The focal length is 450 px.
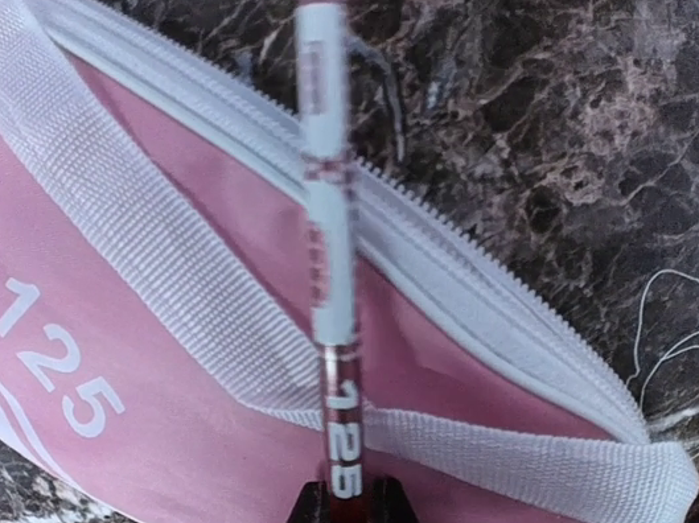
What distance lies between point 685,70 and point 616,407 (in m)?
0.067

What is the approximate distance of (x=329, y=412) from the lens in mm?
75

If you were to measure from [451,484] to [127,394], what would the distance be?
0.239ft

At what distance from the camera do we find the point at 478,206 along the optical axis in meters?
0.077

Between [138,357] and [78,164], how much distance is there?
41mm

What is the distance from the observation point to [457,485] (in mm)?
86

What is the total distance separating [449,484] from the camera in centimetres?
8.6

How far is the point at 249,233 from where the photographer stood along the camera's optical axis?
0.076 m

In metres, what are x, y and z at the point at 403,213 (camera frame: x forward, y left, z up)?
(0.076, -0.009, 0.008)

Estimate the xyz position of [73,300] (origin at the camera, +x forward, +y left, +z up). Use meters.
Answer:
(0.085, 0.060, -0.008)

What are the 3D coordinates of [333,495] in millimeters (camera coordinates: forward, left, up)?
(79, 3, -45)

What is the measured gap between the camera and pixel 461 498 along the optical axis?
8.6 centimetres

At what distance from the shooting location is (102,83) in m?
0.073

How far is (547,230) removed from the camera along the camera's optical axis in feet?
0.250

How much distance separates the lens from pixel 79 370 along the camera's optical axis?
0.090m

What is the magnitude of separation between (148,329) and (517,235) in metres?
0.073

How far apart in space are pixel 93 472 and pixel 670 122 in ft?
0.509

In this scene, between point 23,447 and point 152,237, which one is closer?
point 152,237

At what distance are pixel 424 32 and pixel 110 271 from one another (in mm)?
74

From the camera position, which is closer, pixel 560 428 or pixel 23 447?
pixel 560 428

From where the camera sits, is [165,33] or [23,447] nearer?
[165,33]
